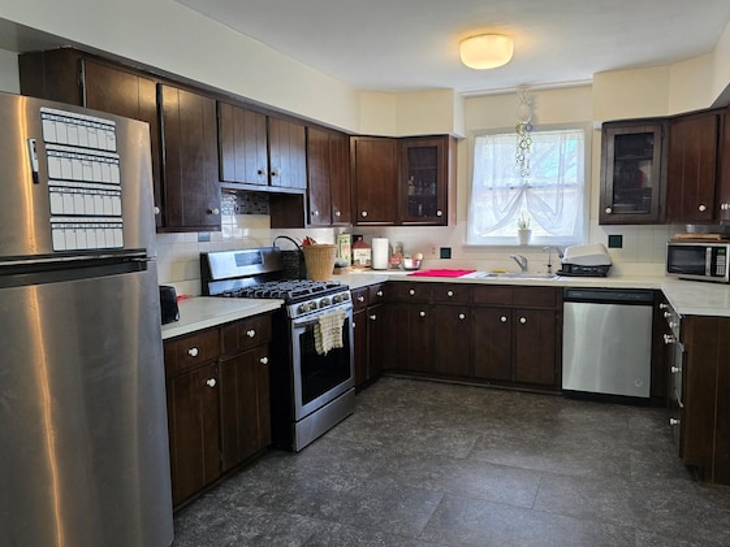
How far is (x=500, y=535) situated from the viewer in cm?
236

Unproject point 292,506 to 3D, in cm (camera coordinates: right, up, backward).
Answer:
(-36, -114, -267)

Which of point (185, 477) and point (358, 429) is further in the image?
point (358, 429)

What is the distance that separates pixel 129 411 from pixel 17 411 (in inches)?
16.7

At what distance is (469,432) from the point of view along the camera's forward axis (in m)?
3.54

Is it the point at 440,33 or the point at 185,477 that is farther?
the point at 440,33

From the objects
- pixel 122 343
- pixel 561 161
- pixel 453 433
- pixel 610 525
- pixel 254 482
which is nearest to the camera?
pixel 122 343

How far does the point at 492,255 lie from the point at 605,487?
8.50 feet

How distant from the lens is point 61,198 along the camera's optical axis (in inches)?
71.1

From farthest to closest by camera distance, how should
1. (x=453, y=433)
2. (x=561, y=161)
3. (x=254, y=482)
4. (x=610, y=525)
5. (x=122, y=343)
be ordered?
(x=561, y=161)
(x=453, y=433)
(x=254, y=482)
(x=610, y=525)
(x=122, y=343)

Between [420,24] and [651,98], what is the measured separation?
6.63ft

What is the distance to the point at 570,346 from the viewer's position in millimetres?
4096

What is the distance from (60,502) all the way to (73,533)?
131mm

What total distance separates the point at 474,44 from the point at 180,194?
77.7 inches

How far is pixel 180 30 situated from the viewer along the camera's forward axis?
2.92 meters

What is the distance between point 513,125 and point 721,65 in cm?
176

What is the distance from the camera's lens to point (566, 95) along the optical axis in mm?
4646

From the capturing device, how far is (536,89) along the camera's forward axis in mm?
4696

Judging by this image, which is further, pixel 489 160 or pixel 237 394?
pixel 489 160

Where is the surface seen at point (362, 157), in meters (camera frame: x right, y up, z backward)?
(-0.02, 1.03, -4.87)

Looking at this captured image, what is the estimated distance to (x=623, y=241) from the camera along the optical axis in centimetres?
448

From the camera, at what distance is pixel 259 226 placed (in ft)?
13.6

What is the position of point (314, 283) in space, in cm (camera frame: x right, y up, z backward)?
(-35, -7, -380)
